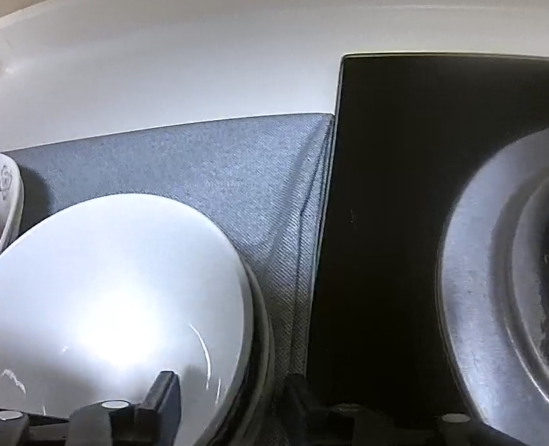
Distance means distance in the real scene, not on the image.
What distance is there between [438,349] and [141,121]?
9.39 inches

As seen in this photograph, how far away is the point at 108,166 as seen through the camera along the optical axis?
0.284 meters

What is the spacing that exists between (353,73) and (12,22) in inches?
13.55

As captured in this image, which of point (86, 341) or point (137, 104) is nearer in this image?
point (86, 341)

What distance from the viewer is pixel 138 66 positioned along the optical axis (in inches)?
14.63

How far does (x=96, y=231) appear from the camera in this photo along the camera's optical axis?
6.53 inches

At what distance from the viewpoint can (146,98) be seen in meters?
0.336

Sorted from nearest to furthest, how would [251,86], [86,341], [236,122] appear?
[86,341]
[236,122]
[251,86]

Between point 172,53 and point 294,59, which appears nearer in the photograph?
point 294,59

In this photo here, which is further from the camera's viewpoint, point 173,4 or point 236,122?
point 173,4

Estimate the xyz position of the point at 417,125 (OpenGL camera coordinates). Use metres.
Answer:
(0.078, 0.054, -0.258)

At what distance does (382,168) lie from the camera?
24.3cm

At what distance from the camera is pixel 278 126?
269 millimetres

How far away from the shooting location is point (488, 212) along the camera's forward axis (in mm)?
209

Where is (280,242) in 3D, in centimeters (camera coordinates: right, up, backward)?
(0.3, -0.9, -22.5)

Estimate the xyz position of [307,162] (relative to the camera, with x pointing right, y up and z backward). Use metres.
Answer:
(0.017, 0.031, -0.250)

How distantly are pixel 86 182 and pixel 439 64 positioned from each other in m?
0.230

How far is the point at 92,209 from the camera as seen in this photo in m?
0.164

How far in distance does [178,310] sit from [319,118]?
146 mm

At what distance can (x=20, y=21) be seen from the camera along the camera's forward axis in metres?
0.407

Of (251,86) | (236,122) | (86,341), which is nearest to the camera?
(86,341)

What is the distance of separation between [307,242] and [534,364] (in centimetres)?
11.2

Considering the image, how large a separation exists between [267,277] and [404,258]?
61 mm
